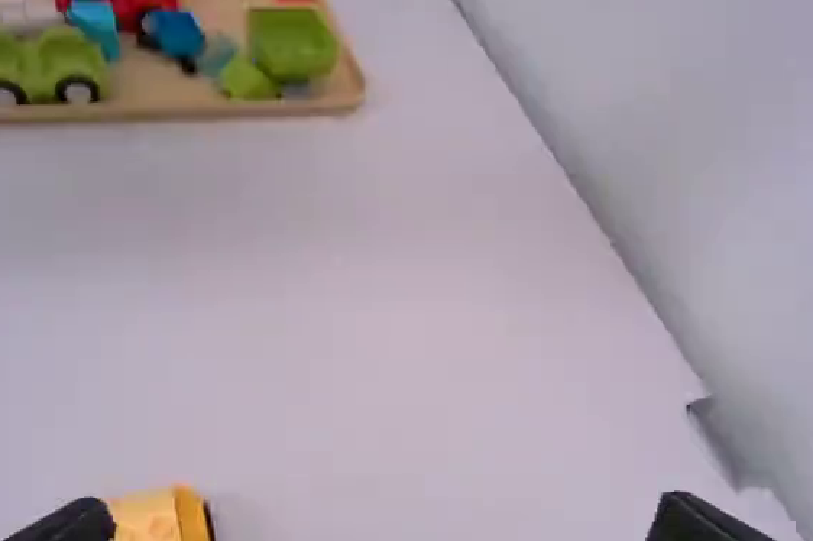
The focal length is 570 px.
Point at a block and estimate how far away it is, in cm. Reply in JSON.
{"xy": [94, 16], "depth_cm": 43.2}
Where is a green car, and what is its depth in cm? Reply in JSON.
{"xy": [5, 70], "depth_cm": 38.6}
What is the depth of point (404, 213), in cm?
44.7
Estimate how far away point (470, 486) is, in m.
0.335
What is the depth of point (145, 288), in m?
0.354
